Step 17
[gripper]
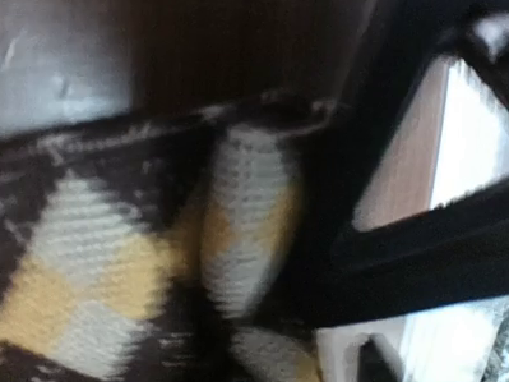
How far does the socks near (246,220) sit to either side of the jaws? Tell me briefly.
Around 1.0 cm left.
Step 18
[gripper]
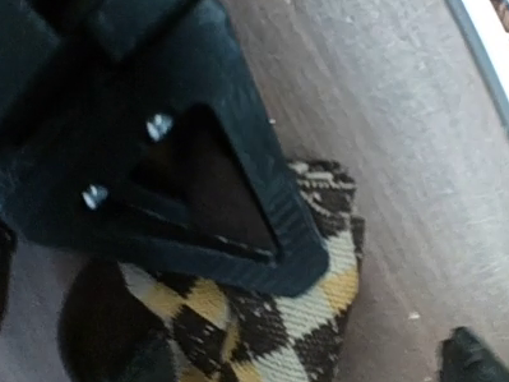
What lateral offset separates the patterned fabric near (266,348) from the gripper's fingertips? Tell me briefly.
Close to 1.1 cm left.
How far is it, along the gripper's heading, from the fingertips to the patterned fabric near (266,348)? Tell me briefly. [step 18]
1.1 cm forward.
